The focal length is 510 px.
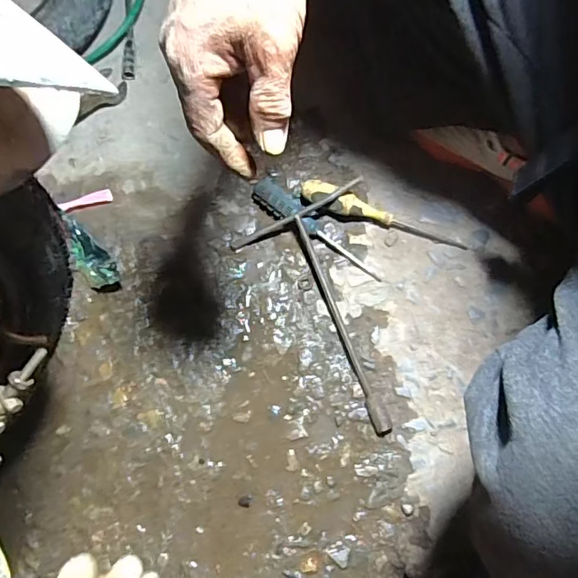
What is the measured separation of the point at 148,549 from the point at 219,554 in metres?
0.079

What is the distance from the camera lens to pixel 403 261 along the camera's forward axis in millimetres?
651

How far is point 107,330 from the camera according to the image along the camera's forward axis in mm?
633

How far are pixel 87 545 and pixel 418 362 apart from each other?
431mm

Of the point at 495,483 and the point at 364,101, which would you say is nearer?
the point at 495,483

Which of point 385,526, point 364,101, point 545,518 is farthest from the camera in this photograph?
point 364,101

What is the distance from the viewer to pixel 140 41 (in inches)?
28.70

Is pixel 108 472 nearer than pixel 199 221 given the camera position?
Yes

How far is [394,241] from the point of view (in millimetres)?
657

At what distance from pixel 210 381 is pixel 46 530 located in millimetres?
243

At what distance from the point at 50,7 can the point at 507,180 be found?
1.971 feet

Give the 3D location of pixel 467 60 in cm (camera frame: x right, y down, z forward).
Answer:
(15.7, -20.0, 45.4)

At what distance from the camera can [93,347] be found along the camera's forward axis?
62.9 centimetres

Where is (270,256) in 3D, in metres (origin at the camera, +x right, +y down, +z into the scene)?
(-0.022, -0.040, 0.656)

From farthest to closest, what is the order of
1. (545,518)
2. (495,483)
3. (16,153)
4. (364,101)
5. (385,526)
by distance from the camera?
(364,101) > (385,526) > (16,153) > (495,483) > (545,518)

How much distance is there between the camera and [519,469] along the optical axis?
0.219m

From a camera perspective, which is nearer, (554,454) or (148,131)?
(554,454)

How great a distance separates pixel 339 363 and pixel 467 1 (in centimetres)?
38.7

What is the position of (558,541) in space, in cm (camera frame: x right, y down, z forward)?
(10.9, 10.2, 19.5)

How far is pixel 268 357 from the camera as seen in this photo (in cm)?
62.0

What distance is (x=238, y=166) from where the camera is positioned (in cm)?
35.1

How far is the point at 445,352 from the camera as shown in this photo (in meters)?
0.619

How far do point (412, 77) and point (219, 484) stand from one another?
1.644 ft
